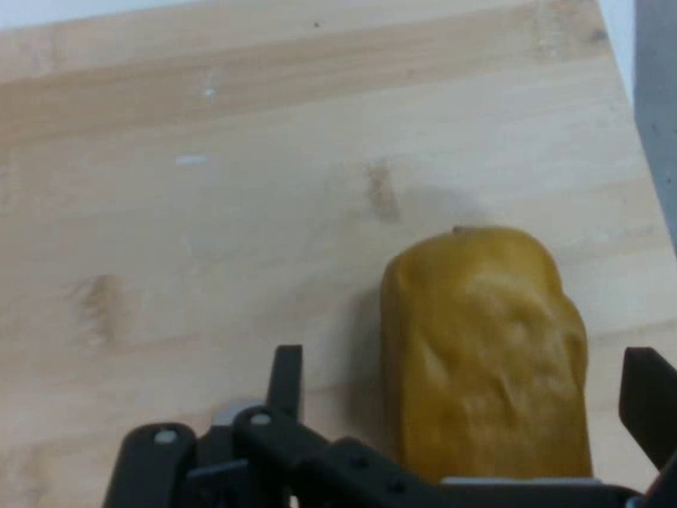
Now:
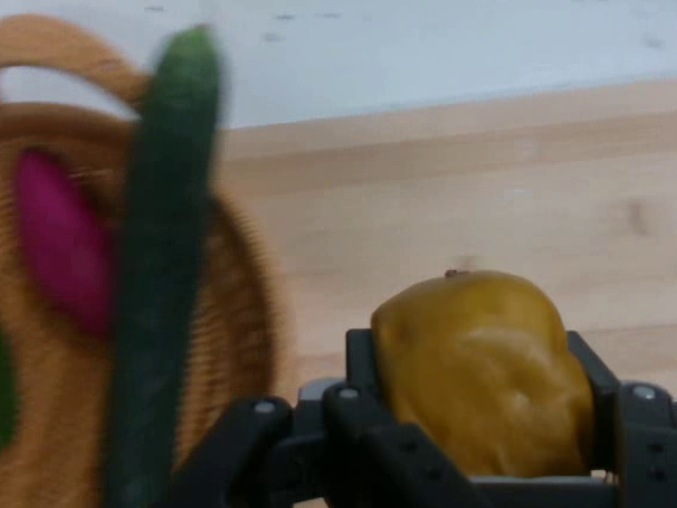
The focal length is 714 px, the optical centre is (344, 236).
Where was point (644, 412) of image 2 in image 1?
on the gripper
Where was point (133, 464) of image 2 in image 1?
out of view
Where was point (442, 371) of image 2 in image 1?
moved
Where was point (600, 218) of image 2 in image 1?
[326, 196]
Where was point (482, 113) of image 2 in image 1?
[133, 31]
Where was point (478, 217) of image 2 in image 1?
[128, 206]
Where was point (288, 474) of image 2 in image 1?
moved
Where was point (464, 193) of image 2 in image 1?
[103, 168]
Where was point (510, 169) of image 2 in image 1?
[181, 124]
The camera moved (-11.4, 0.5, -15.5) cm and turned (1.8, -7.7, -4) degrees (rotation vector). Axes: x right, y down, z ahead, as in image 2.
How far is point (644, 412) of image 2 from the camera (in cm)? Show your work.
Match in image 1: it moves with the camera, so can't triangulate
Depth: about 12.5 cm
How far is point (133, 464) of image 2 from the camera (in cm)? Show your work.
Match in image 1: out of view, so can't triangulate
Depth: about 32.1 cm
